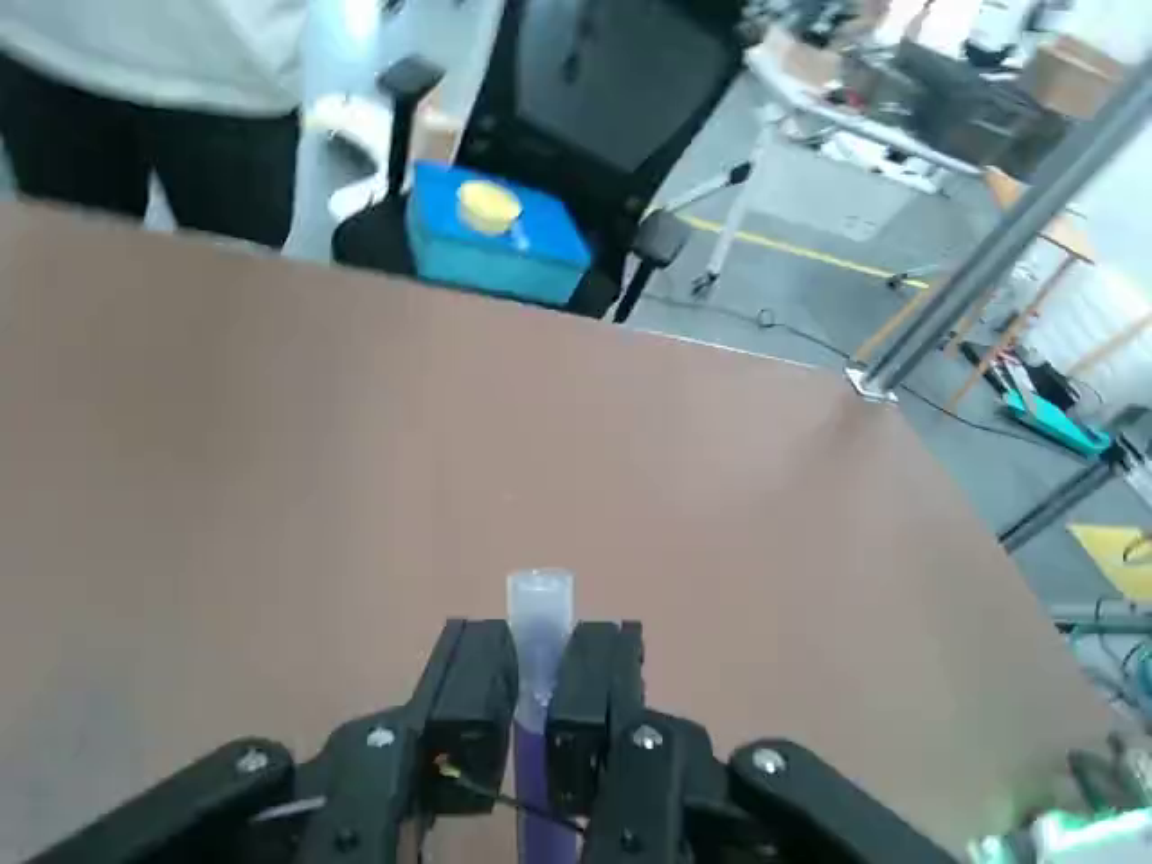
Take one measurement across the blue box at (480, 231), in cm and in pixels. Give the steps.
Real size ≈ 35.3 cm
Edges: (405, 215), (590, 255)
Size in pixels = √((590 − 405)² + (255 − 215)²) = 189 px
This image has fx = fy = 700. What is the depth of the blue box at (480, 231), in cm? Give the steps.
Distance = focal length × real size ÷ size in pixels = 700 × 35.3 ÷ 189 = 130.7 cm
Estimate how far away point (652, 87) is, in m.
1.375
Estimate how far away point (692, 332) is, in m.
2.409
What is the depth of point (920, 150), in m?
2.306
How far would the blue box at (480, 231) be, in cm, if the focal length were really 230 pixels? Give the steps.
Distance = focal length × real size ÷ size in pixels = 230 × 35.3 ÷ 189 = 43.0 cm
